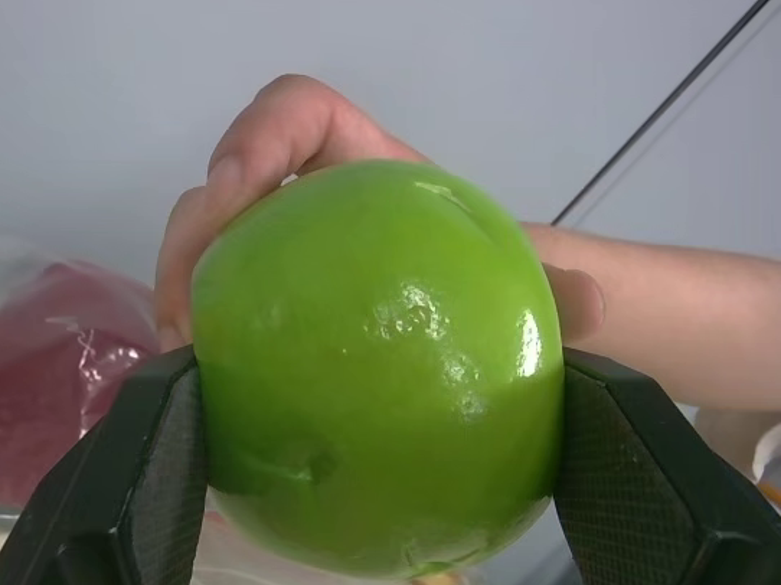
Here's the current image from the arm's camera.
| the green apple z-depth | 82 mm. |
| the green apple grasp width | 57 mm. |
